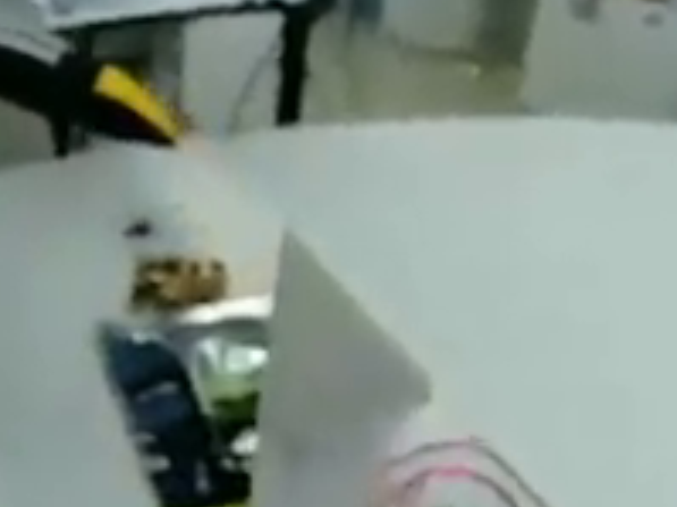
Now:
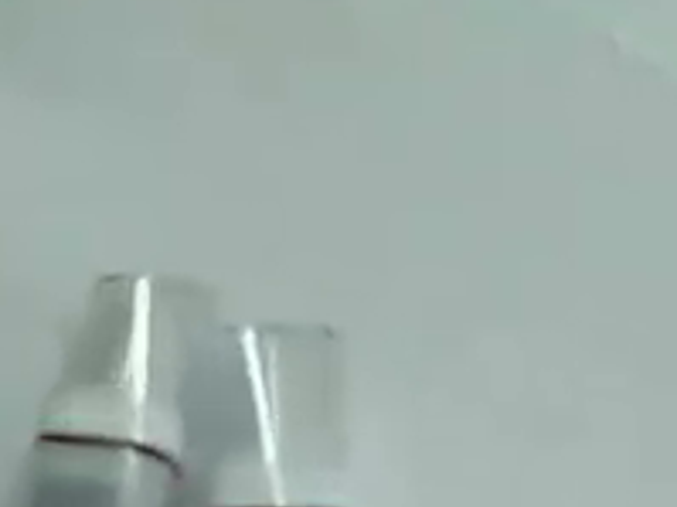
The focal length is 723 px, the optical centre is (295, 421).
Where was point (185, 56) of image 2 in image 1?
[574, 439]
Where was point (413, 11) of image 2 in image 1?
out of view
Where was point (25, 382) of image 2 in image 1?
out of view
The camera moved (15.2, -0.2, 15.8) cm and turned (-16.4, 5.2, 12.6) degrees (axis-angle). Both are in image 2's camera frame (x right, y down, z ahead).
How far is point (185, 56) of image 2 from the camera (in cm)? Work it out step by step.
Same point in image 1: (574, 439)
Lens distortion: too large to triangulate
Depth: about 23.7 cm
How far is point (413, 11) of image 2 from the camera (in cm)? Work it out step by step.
Same point in image 1: out of view, so can't triangulate
Depth: about 26.1 cm
